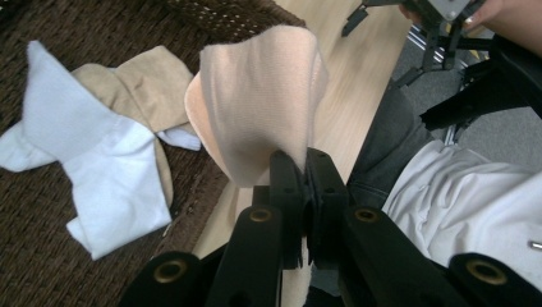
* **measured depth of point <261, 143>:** 12.9 cm
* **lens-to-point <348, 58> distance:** 40.4 cm
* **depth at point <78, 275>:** 27.3 cm
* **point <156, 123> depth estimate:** 29.3 cm
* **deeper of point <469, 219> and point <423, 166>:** point <423, 166>
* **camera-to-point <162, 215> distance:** 28.0 cm
